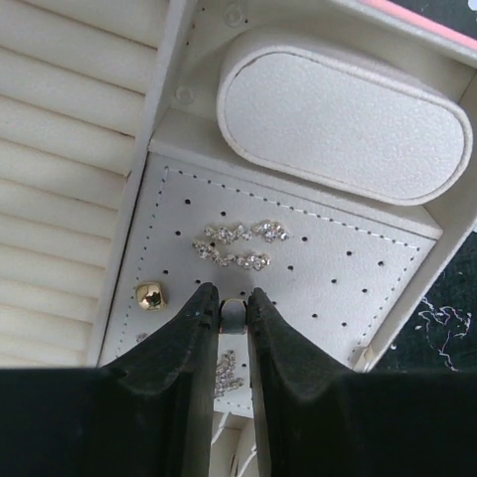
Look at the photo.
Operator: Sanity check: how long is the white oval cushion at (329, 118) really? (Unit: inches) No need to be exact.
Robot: Approximately 3 in.
